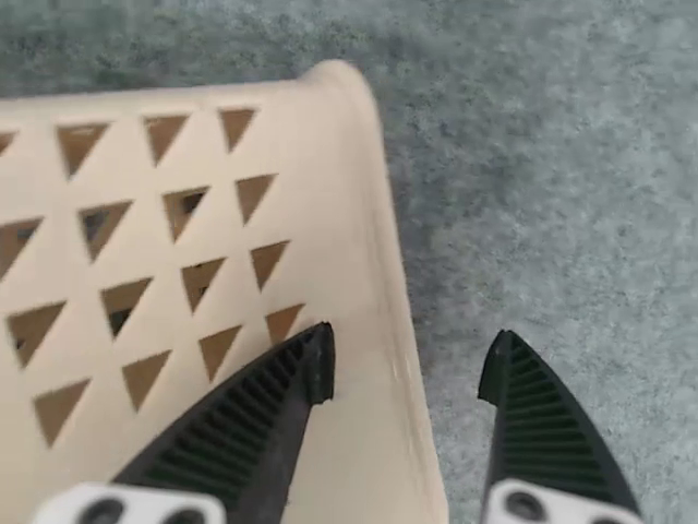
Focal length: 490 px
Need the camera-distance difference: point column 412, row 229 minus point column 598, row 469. Point column 412, row 229 is 11.3 centimeters farther back.
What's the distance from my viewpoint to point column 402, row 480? Around 15.9 centimeters.
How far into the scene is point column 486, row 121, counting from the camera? Approximately 19.2 centimeters.
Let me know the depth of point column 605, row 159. Its depth is about 20.2 centimeters.
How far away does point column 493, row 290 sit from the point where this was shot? It's 20.4 centimeters away.
